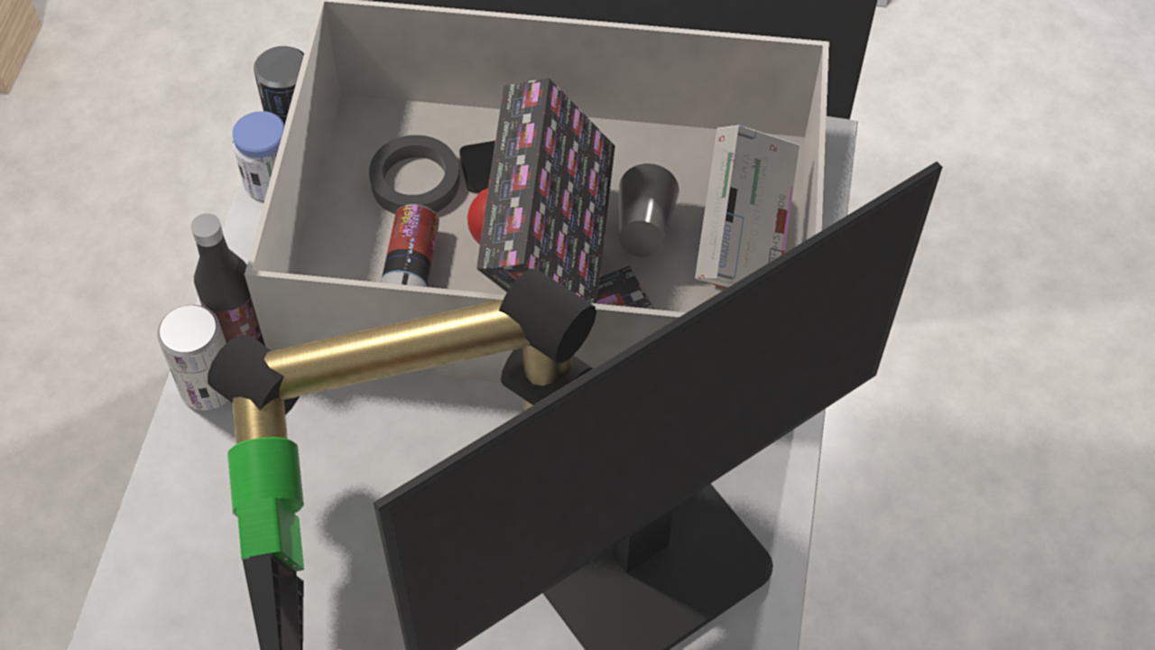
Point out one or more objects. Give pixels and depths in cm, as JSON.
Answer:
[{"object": "jar", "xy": [257, 150], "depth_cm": 187.4}]

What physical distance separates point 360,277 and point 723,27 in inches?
27.58

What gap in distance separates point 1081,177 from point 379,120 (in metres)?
1.618

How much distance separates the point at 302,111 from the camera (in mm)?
1851

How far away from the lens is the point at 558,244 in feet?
5.731

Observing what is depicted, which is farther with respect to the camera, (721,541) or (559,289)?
(721,541)

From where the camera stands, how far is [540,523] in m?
1.417

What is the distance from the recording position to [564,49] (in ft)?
6.321

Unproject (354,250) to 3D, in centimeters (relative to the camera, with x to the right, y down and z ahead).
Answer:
(-26.5, -8.8, 191.4)

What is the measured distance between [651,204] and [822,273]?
480 millimetres

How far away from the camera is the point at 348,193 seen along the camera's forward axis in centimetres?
196.0

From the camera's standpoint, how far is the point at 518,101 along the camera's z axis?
1768 mm

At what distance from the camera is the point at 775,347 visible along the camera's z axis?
1.453 metres

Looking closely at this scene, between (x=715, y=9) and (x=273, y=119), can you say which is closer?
(x=273, y=119)

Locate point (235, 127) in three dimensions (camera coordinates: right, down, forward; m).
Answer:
(-0.401, -0.231, 1.891)

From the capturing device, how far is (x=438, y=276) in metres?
1.895

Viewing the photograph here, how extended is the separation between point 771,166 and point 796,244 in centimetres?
15.4

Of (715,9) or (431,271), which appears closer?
(431,271)
